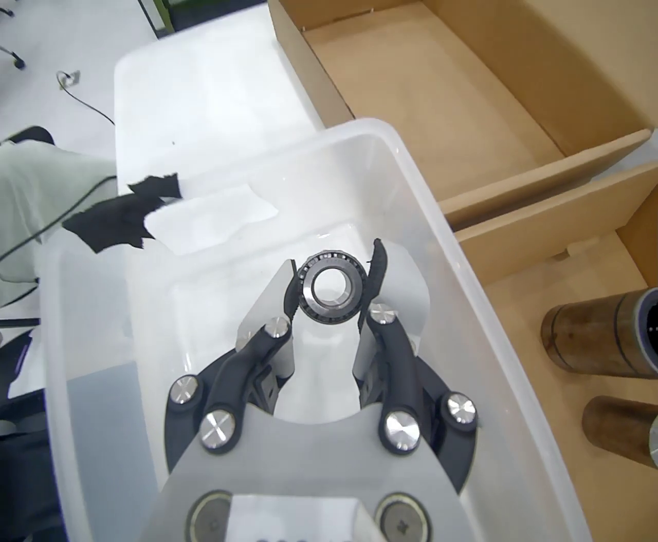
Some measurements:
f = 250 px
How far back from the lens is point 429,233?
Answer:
It's 4 in away.
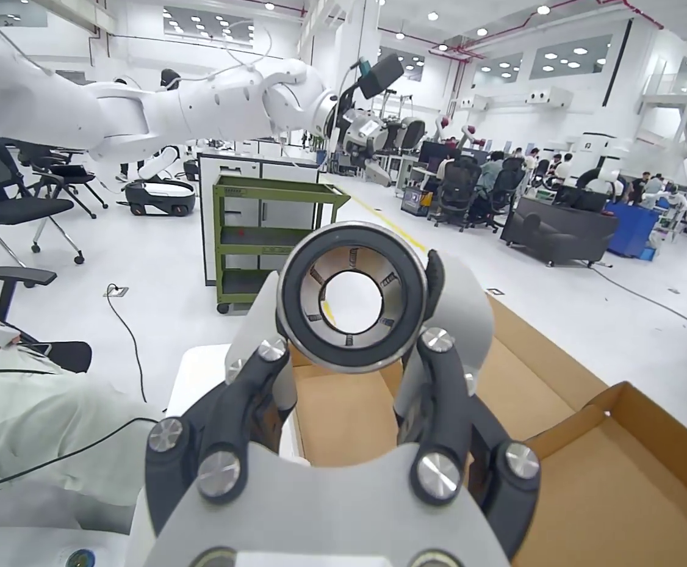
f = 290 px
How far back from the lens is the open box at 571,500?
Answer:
It's 12 in away.
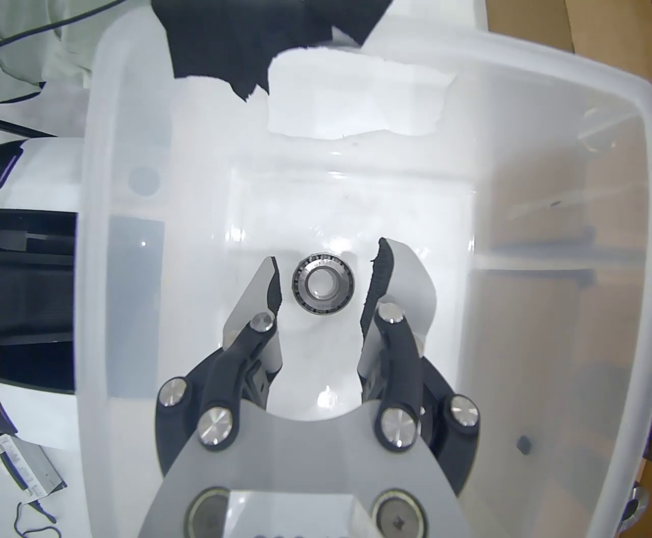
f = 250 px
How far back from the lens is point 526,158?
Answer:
It's 5 in away.
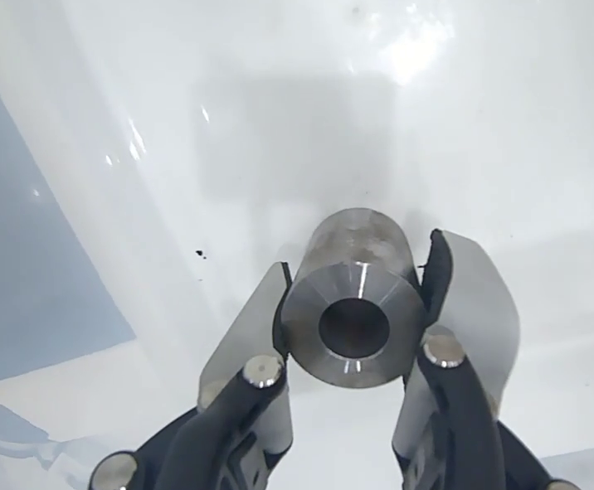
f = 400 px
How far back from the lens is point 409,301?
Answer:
It's 4 in away.
